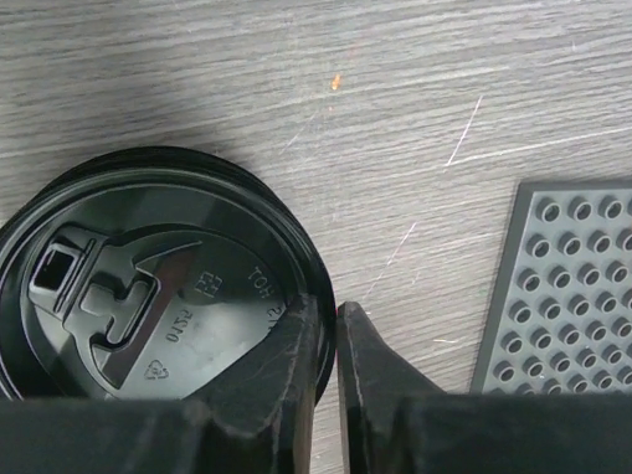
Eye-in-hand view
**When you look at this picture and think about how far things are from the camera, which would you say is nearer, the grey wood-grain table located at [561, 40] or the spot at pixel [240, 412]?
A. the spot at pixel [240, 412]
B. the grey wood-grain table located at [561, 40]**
A

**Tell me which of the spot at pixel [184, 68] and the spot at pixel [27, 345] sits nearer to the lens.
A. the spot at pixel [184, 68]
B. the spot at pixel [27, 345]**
B

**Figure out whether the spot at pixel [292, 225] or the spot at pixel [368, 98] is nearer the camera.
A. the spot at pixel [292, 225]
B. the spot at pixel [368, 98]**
A

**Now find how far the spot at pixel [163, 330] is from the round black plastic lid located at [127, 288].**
1.5 centimetres

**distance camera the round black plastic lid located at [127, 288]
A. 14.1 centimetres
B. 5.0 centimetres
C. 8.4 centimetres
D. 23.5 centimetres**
A

